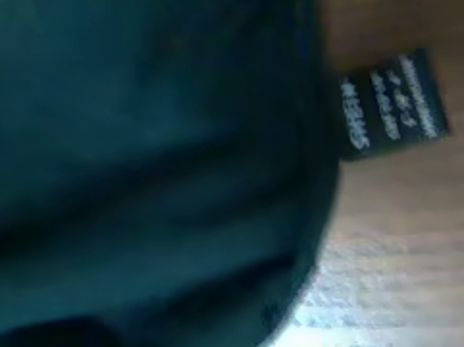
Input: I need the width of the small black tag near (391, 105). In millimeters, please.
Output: 22
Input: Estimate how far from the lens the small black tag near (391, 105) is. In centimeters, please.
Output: 14.7
